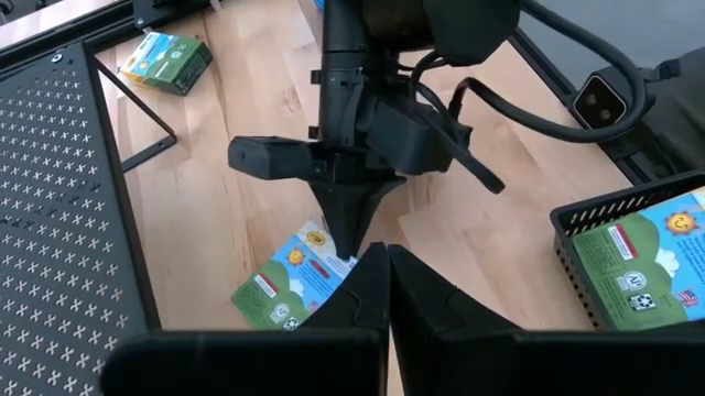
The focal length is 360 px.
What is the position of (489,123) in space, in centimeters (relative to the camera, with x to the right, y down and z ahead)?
(13.3, -7.7, 35.2)

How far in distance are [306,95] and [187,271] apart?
23.0 centimetres

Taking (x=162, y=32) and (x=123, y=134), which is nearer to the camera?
(x=123, y=134)

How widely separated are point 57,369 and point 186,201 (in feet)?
0.724

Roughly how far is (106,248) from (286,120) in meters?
0.240

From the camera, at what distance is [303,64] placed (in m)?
0.437

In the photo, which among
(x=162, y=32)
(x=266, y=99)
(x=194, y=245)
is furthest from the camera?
(x=162, y=32)

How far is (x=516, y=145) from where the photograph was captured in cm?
33.7

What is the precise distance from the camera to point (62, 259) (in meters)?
0.210

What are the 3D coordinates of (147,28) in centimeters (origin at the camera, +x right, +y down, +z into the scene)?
(-29.8, -24.8, 50.5)

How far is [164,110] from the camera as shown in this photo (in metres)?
0.450

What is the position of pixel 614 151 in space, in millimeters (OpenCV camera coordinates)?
(229, -44, 312)

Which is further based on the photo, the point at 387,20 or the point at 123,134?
the point at 123,134

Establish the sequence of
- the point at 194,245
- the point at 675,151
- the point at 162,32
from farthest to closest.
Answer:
the point at 162,32 > the point at 194,245 > the point at 675,151

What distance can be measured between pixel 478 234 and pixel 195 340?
29.8 centimetres

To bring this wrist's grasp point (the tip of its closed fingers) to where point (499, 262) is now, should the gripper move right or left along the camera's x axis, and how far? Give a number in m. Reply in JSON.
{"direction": "right", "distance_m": 0.109}

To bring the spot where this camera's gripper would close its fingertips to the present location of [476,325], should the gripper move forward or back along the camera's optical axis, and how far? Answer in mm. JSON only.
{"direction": "back", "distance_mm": 50}

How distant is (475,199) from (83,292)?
0.963 ft

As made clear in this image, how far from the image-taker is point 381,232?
32.5cm

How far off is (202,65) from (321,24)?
0.164 metres

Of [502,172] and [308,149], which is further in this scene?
[502,172]

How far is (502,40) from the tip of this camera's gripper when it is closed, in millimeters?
162

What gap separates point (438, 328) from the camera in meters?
0.060

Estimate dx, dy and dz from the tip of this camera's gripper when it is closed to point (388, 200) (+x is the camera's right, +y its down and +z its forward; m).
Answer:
(0.021, -0.020, 0.228)

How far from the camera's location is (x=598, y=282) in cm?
24.8

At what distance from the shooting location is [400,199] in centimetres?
33.6

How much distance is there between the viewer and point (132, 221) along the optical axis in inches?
8.73
